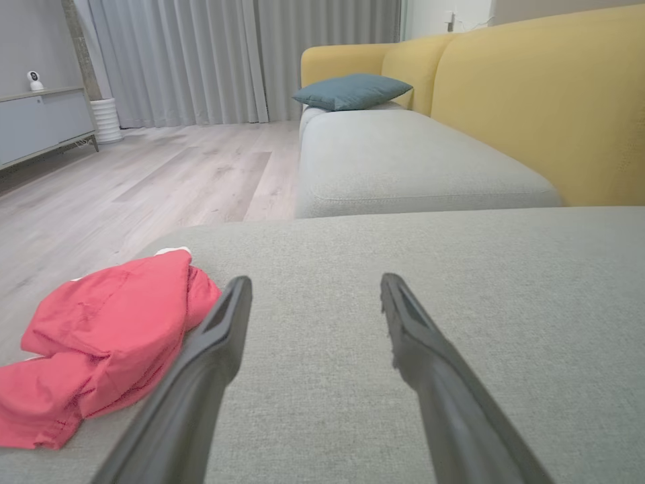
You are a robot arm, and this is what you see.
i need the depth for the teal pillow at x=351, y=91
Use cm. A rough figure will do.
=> about 166 centimeters
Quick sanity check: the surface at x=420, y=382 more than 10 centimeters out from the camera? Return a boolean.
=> false
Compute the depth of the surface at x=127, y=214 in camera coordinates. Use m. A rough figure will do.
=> about 1.48 meters
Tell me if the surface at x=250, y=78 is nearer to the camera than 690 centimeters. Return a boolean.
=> true
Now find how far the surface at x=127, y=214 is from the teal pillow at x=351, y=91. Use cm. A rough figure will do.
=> about 123 centimeters
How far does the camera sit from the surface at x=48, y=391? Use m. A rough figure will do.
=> about 0.21 meters
